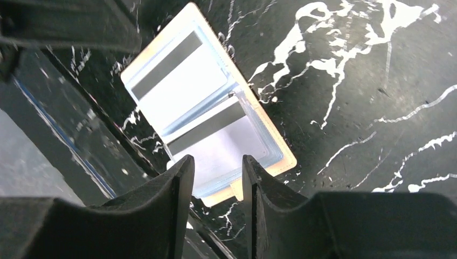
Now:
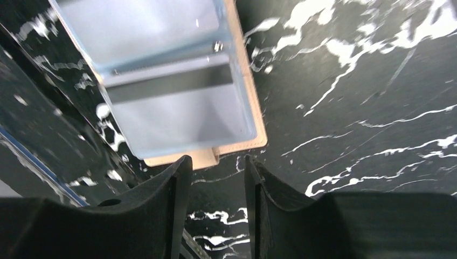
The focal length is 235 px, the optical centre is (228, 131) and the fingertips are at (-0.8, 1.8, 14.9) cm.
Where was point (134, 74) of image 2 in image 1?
[182, 129]
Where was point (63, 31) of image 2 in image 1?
[142, 116]
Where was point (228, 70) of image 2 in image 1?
[240, 107]
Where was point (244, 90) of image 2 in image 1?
[259, 120]
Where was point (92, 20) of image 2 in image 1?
[155, 103]
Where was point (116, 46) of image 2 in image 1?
[169, 114]
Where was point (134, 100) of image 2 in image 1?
[185, 148]
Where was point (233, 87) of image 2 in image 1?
[247, 118]
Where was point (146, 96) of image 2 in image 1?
[192, 143]
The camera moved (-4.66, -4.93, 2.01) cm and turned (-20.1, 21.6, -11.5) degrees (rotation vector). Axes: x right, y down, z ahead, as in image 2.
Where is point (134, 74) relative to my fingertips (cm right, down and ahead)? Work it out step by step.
Same point in image 1: (182, 129)
Lens distortion: small
Without the rotation = (182, 129) rotated by (20.1, -21.6, 11.5) degrees = (80, 11)
Parallax in y = 11 - 74 = -63 px
Pixels from centre = 11 - 131 = -120 px
Depth = (focal length * move down - pixels from centre * move ahead) / parallax = (235 * (-4.93) - (-120) * 2.01) / (-63) = (-1158.55 - (-241.2)) / (-63) = -917.35 / (-63) = 14.6 cm
Right of the camera = (x - centre x) * depth / focal length = (134 - 228) * 14.6 / 235 = -5.8 cm
Down from the camera = (y - centre y) * depth / focal length = (74 - 131) * 14.6 / 235 = -3.5 cm
From the fingertips = (right, down, depth) - fingertips = (-5.8, -3.5, 14.6) - (-0.8, 1.8, 14.9) = (-5.0, -5.3, -0.3) cm
Between the fingers? no
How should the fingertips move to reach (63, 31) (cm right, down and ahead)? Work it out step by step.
Same point in image 1: (142, 116)
Lens distortion: small
Without the rotation = (142, 116) rotated by (20.1, -21.6, 11.5) degrees = (15, -27)
Parallax in y = -27 - 31 = -58 px
Pixels from centre = -27 - 131 = -158 px
Depth = (focal length * move down - pixels from centre * move ahead) / parallax = (235 * (-4.93) - (-158) * 2.01) / (-58) = (-1158.55 - (-317.58)) / (-58) = -840.97 / (-58) = 14.5 cm
Right of the camera ≈ -10.4 cm
Down from the camera ≈ -6.3 cm
From the fingertips = (right, down, depth) - fingertips = (-10.4, -6.3, 14.5) - (-0.8, 1.8, 14.9) = (-9.6, -8.1, -0.4) cm
Between the fingers? no
